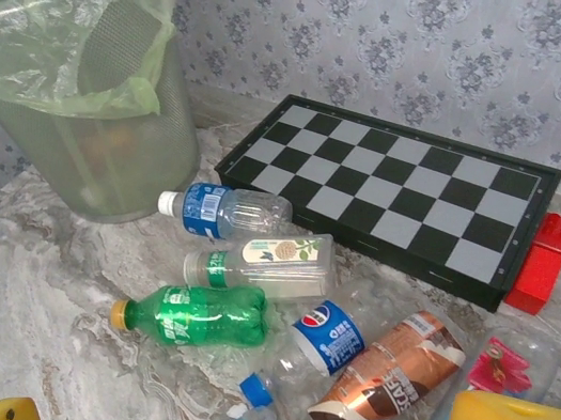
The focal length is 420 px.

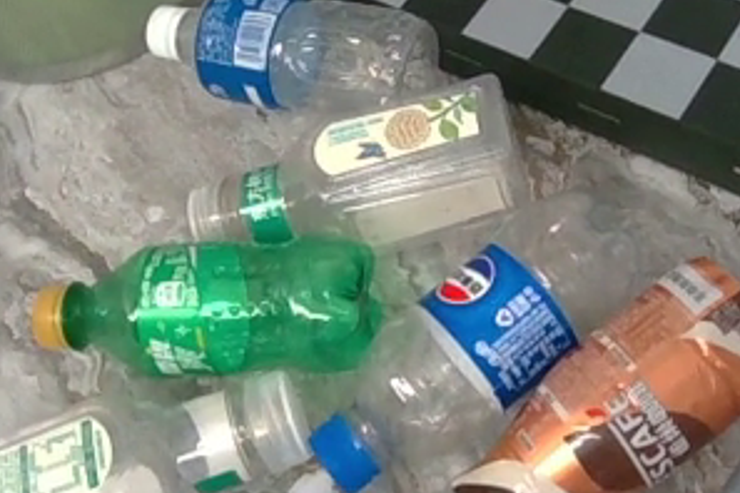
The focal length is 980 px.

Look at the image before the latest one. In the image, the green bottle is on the left.
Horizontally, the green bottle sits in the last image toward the left.
